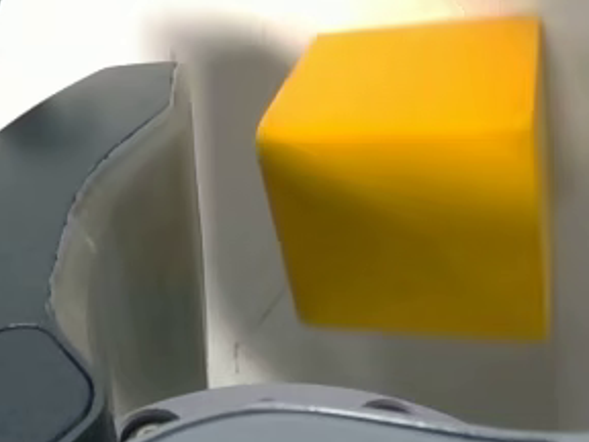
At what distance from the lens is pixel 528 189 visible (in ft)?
0.375

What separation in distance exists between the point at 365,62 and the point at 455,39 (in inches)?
0.61

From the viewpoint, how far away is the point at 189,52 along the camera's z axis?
0.536 ft

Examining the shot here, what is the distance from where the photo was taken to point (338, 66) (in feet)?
0.451

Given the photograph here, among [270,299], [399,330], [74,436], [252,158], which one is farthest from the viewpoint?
[270,299]

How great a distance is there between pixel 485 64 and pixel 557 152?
3.5cm

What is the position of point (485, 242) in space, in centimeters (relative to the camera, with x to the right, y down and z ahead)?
(2.7, 0.3, 12.2)

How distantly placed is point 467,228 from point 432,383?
87mm

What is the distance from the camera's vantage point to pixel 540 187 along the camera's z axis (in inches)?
4.71

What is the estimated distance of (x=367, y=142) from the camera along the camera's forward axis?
118mm

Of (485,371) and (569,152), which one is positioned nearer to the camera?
(569,152)

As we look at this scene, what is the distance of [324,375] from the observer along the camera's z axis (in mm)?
209

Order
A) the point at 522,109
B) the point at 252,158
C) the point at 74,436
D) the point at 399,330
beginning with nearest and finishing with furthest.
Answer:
the point at 74,436
the point at 522,109
the point at 399,330
the point at 252,158

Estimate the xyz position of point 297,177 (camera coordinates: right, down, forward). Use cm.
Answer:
(0.0, -0.7, 12.4)

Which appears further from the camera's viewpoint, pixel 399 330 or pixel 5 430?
pixel 399 330

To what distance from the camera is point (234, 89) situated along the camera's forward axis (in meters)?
0.166

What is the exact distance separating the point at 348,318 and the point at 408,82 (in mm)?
40

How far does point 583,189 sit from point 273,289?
7.4 centimetres

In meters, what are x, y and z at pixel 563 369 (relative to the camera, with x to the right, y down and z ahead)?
(0.057, 0.031, 0.186)

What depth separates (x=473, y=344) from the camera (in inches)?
7.43

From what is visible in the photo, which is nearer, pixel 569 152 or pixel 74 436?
pixel 74 436

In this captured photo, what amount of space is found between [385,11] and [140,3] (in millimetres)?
50

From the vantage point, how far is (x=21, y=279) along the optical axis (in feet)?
0.258
